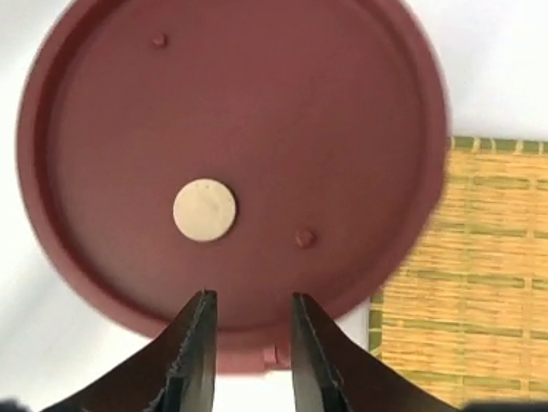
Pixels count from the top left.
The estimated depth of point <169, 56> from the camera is 208 mm.
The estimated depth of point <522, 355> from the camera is 384 mm.
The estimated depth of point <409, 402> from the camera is 80 mm.
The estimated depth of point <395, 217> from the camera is 191 mm.
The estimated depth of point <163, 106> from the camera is 204 mm.
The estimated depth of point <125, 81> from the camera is 208 mm.
